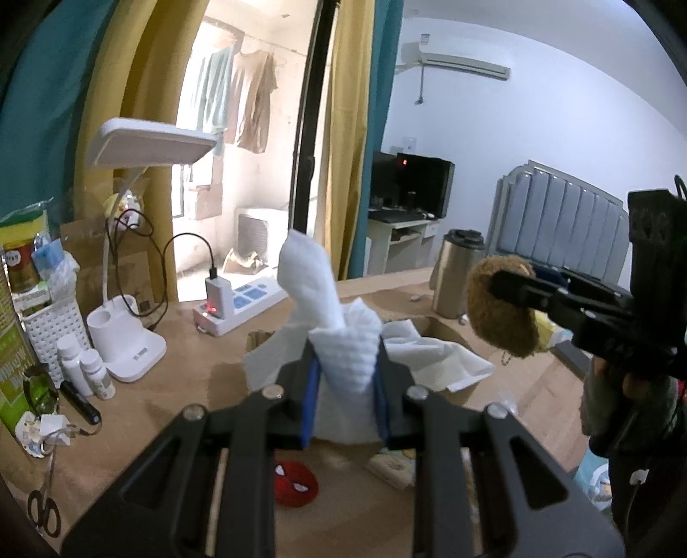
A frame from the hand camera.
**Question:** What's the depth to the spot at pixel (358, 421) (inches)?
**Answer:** approx. 3.9 in

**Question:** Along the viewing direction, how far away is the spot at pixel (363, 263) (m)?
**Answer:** approx. 1.356 m

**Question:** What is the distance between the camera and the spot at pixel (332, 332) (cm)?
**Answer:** approx. 10.2 cm

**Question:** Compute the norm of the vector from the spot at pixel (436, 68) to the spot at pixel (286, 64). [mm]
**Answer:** approx. 1299 mm

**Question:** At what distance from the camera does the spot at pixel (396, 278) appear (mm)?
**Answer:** approx. 653 mm

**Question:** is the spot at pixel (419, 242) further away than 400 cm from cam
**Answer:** nope

